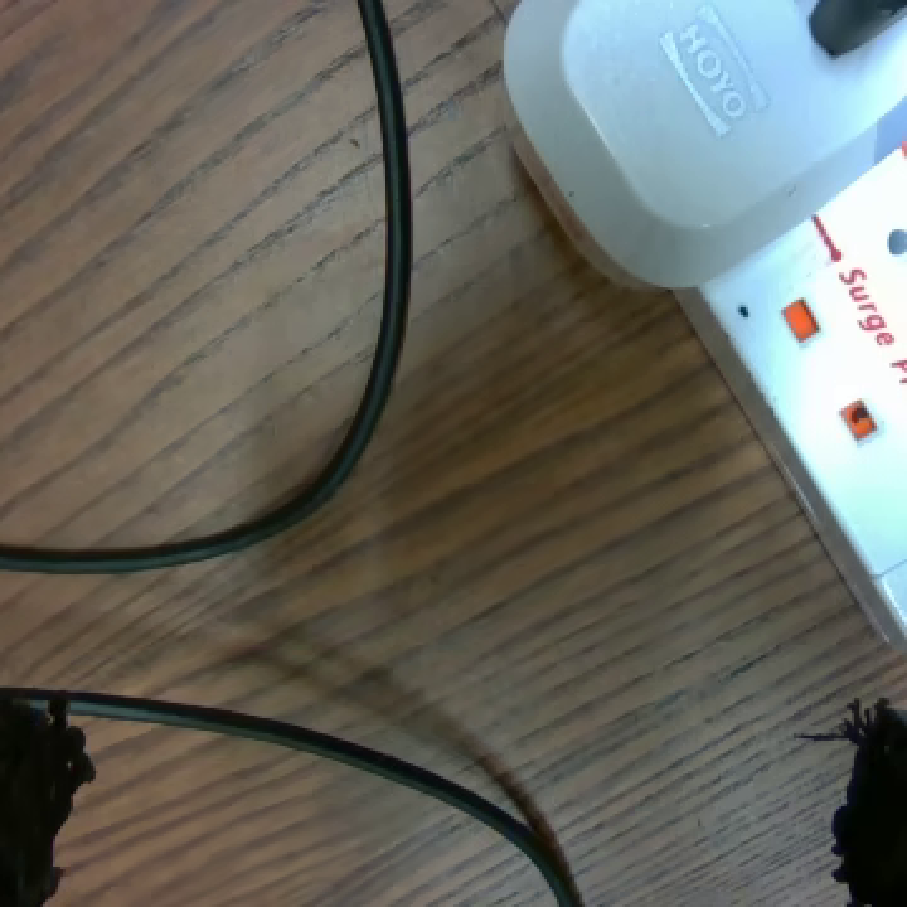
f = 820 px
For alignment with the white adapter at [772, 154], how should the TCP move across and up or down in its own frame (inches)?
Right 1.6 in, up 2.4 in
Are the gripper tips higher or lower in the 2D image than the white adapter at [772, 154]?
Lower
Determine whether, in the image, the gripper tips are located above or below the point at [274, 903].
Above
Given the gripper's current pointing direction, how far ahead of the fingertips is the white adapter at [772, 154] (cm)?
4.7 cm
